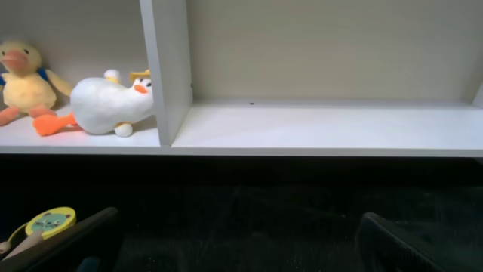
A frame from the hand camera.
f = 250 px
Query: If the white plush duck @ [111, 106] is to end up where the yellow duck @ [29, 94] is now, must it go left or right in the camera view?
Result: Left.
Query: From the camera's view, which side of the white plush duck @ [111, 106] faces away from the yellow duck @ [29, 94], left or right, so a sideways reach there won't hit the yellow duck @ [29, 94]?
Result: Right.
